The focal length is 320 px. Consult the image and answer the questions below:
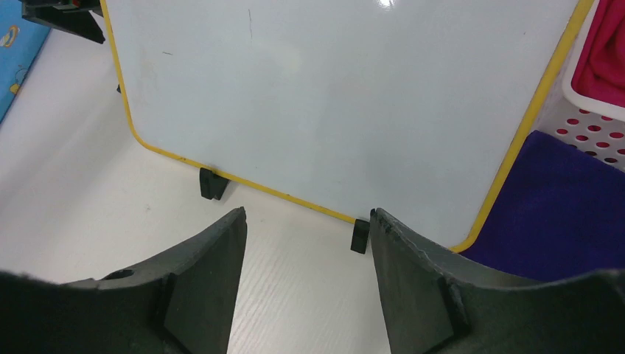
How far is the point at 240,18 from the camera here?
9.03 inches

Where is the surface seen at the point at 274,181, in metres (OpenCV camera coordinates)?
(-0.033, 0.003, 0.288)

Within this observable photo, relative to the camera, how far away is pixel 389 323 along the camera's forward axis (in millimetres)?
113

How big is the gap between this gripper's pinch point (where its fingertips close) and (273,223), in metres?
0.164

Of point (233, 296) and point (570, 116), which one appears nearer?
point (233, 296)

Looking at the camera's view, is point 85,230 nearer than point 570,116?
No

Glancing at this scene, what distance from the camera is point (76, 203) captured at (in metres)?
0.350

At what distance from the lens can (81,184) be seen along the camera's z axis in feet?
1.182

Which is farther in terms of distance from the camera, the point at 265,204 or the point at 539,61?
the point at 265,204

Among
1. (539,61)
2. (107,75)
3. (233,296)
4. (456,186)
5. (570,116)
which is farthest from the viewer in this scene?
(107,75)

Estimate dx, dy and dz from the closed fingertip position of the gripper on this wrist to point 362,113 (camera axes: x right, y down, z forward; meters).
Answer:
(0.038, -0.062, 0.073)

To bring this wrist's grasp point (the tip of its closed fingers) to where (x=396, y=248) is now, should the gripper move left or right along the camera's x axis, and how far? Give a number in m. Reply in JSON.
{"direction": "right", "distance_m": 0.029}

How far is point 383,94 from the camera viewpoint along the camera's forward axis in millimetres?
211

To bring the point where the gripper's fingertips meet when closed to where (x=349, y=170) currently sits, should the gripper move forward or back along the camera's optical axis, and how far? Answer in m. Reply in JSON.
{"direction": "forward", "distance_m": 0.100}

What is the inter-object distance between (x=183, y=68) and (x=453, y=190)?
0.238 m

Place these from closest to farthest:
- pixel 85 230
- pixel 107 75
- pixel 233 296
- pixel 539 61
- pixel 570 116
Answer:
pixel 233 296 < pixel 539 61 < pixel 570 116 < pixel 85 230 < pixel 107 75

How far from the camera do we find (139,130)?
13.13 inches

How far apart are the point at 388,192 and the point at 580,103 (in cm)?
14.8

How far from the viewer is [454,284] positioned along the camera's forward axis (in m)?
0.064

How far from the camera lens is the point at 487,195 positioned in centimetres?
21.2

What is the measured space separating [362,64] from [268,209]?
16.8 cm

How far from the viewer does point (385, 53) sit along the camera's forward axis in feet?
0.652

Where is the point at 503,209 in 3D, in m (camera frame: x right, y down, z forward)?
(0.163, 0.027, 0.268)

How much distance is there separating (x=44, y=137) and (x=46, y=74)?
0.117 meters

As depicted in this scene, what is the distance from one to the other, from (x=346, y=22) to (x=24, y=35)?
21.04 inches

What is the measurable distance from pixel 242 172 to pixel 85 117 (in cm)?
25.8

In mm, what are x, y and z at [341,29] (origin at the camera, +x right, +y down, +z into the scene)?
(20, -95, 203)
